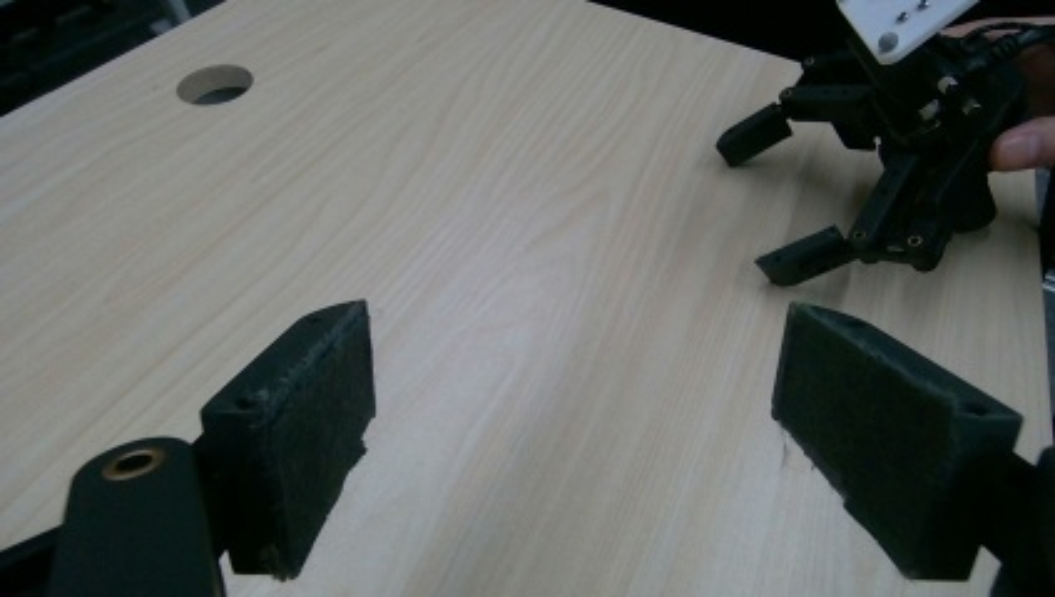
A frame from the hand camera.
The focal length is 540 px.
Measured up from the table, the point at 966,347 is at 0.0 cm.
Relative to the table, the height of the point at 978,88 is 10.0 cm.
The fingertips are 12.8 cm off the table.
